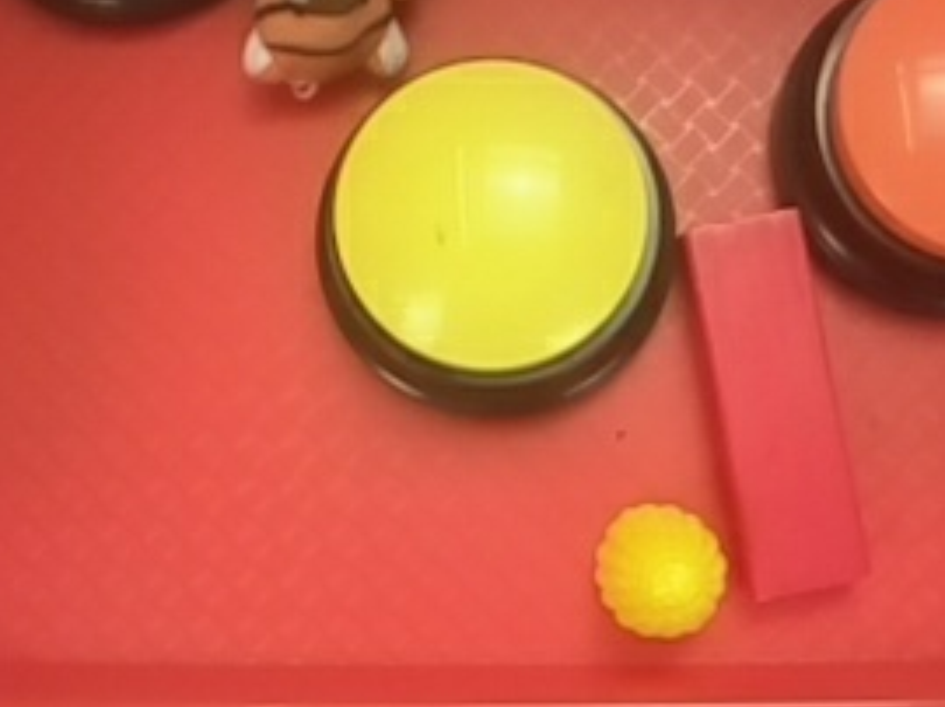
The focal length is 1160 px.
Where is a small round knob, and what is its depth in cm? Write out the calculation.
Position in the image: (663, 575)
Edges: (661, 505), (661, 638)
Apparent size = 638 - 505 = 133 px
True size ~ 3.2 cm
Distance = focal length * true size / apparent size = 1160 * 3.2 / 133 = 27.9 cm
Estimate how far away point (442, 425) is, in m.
0.287
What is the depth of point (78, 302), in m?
0.285
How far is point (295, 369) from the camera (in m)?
0.286
